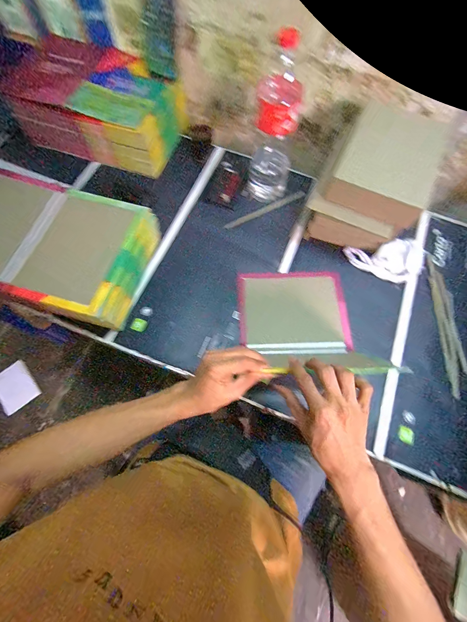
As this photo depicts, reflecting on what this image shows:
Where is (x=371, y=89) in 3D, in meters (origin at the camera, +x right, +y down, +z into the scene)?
(0.310, -0.497, 0.602)

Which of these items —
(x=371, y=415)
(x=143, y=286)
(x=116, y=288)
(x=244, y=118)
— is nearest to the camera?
(x=116, y=288)

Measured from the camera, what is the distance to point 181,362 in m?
0.554

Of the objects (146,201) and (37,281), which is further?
(146,201)

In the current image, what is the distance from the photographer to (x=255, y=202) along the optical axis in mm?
696

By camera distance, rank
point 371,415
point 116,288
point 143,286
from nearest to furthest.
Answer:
point 116,288, point 371,415, point 143,286

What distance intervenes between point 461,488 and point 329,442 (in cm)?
36.8

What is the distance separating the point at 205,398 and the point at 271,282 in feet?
1.522

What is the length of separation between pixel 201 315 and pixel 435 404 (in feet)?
1.734

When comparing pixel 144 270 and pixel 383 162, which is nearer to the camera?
pixel 383 162

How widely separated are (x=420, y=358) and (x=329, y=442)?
0.431 m

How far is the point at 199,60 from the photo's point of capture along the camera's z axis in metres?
0.654

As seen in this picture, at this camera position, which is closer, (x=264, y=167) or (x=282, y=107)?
(x=282, y=107)

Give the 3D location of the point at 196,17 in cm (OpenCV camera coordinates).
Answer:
(-8.2, -65.7, 60.2)

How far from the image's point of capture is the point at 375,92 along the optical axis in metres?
0.605

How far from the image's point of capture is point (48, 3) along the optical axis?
2.311 feet

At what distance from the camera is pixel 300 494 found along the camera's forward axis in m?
0.547

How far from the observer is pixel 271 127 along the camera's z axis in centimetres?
53.2

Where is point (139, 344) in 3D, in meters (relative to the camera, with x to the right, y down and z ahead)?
(-0.198, 0.071, 0.566)

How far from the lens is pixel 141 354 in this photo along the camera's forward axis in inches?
22.05

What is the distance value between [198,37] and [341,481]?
0.914 metres

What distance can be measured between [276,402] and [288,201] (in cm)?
48.8

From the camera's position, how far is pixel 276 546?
0.414m
